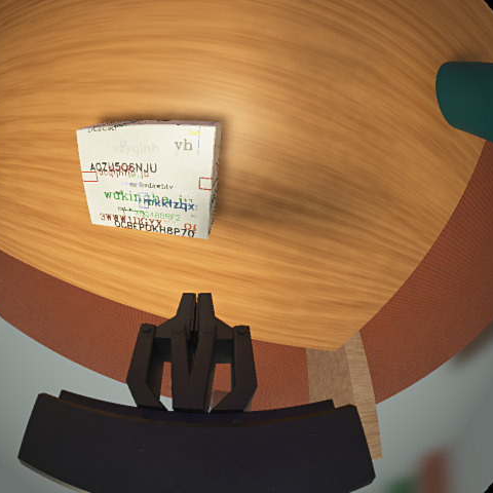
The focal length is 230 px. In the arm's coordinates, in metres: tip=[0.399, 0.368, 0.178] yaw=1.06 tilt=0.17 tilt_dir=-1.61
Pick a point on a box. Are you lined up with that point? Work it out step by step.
Box: pixel (152, 175)
Where the gripper would land: (219, 223)
Error right in the image ≈ -0.043 m
Error up in the image ≈ 0.056 m
Image right, in the arm's axes = (cos(yaw), sin(yaw)) = (cos(1.06), sin(1.06)) = (0.489, 0.872)
Image up, in the arm's axes = (-sin(yaw), cos(yaw)) = (-0.872, 0.489)
Move = error right × image right + error up × image up = -0.043 × (0.489, 0.872) + 0.056 × (-0.872, 0.489) = (-0.070, -0.010) m
Goal = tip + move = (0.399, 0.368) + (-0.070, -0.010) = (0.329, 0.358) m
Distance to move = √((-0.070)² + (-0.010)²) = 0.071 m
Lined up (within 0.02 m)? 0.071 ≥ 0.02, so no
